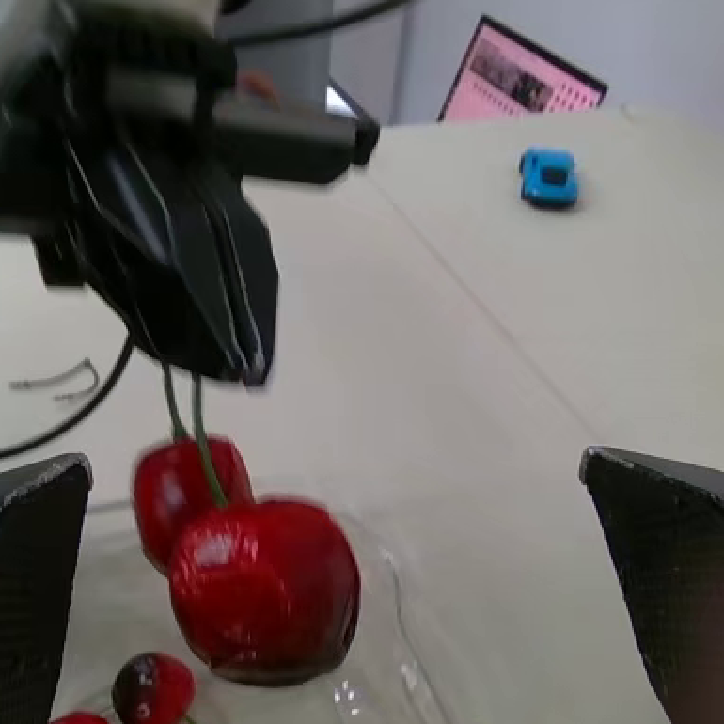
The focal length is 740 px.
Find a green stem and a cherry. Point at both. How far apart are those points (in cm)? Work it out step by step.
Green stem: pixel (211, 474), depth ≈ 13.4 cm
Cherry: pixel (153, 685), depth ≈ 28.7 cm
Difference in the image plane ≈ 10.1 cm
Depth difference = 28.7 − 13.4 = 15.3 cm
Distance = √(difference in the image plane² + depth difference²) = √(10.1² + 15.3²) = 18.3 cm
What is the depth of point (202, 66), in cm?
15.4
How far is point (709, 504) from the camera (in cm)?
7.5
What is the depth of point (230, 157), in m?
0.167
